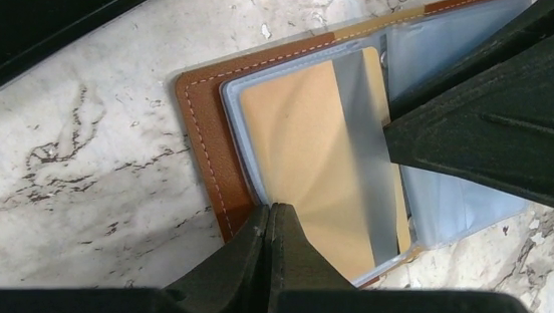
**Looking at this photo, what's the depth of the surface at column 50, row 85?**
12.1 centimeters.

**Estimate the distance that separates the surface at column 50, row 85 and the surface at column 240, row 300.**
8.7 centimeters.

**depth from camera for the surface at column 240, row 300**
6.9 centimeters.

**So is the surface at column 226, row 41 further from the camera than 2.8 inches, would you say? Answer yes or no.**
Yes.

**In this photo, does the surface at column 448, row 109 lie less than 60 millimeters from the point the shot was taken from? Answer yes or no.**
No.

